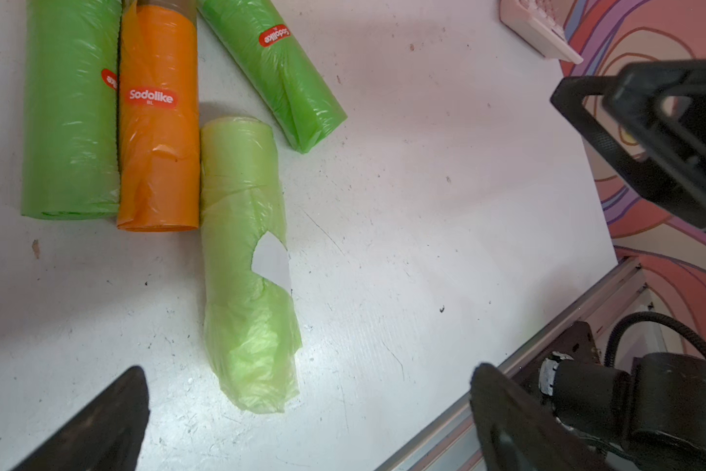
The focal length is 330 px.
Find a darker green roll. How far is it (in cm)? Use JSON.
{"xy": [68, 107], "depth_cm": 16.3}
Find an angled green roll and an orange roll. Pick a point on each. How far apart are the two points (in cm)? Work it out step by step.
Angled green roll: pixel (266, 50), depth ~ 22.2 cm
Orange roll: pixel (159, 141), depth ~ 17.7 cm
Difference in the image plane ~ 8.4 cm
Depth difference = 22.2 - 17.7 = 4.5 cm
Total distance = sqrt(difference in the image plane**2 + depth difference**2) = sqrt(8.4**2 + 4.5**2) = 9.5 cm
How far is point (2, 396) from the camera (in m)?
0.16
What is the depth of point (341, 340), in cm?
25.5
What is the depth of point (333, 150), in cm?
27.9
